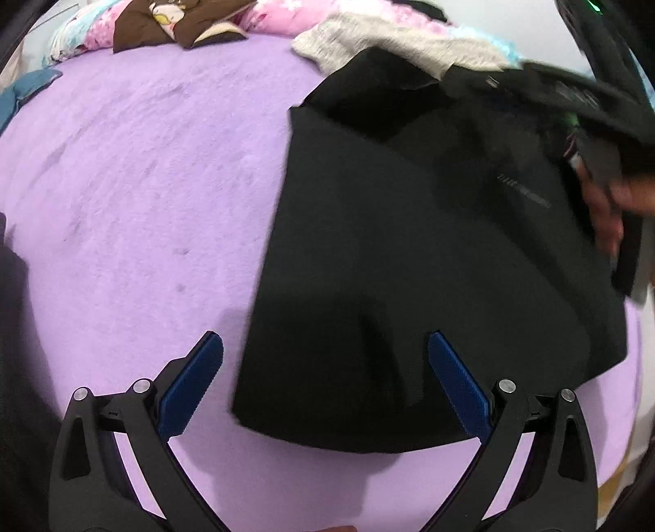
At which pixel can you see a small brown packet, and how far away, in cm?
no small brown packet in view

